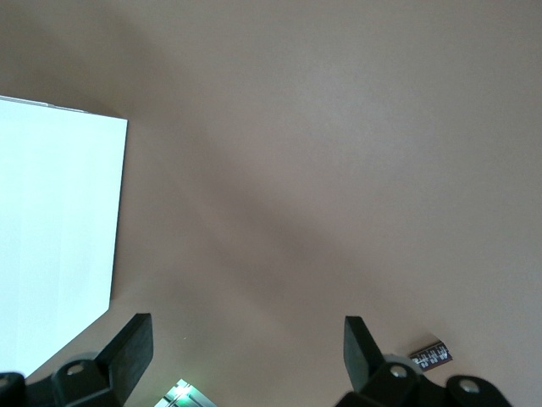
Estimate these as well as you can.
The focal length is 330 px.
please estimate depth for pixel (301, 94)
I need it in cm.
Approximately 50.7 centimeters.
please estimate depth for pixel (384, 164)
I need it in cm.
Approximately 51.2 centimeters.
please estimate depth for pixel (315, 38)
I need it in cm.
Approximately 49.0 centimeters.
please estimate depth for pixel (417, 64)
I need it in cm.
Approximately 48.0 centimeters.
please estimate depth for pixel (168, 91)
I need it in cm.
Approximately 53.0 centimeters.
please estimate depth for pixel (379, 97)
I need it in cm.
Approximately 49.5 centimeters.
